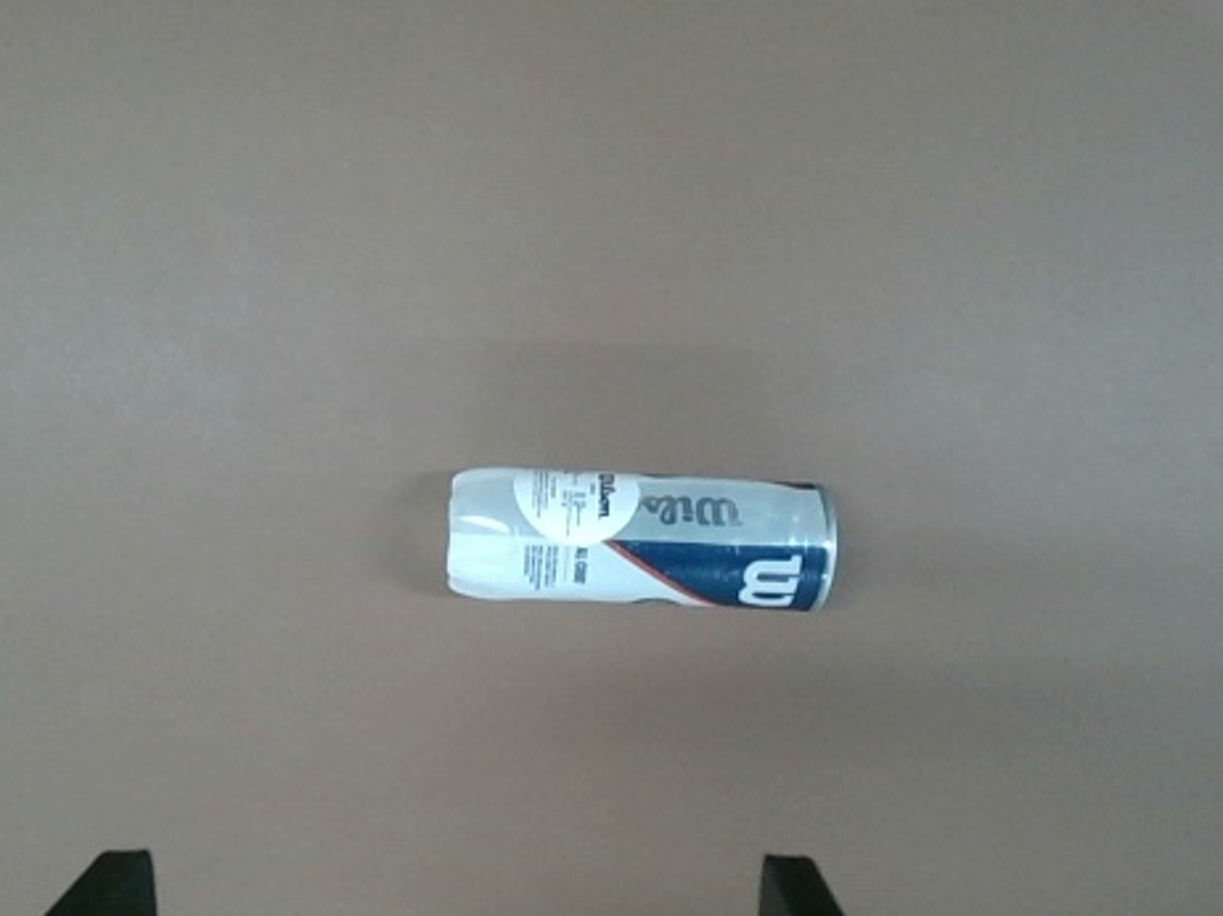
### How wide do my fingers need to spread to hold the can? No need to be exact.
7 cm.

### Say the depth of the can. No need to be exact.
56 cm.

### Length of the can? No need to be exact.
21 cm.

